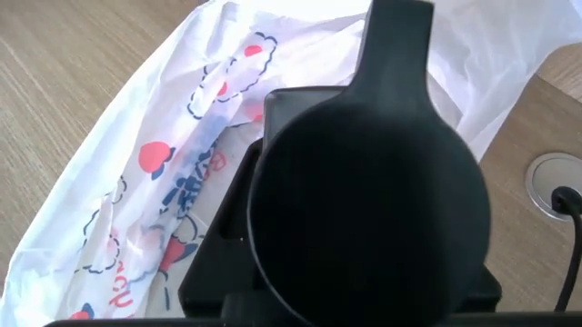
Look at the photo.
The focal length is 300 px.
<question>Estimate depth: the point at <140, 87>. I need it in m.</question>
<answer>The camera is 0.186 m from the point at <140, 87>.</answer>
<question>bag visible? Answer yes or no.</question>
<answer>Yes</answer>
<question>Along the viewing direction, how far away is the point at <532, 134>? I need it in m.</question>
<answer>That's 0.256 m.</answer>
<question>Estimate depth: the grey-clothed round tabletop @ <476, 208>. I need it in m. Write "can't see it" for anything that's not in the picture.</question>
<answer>can't see it</answer>
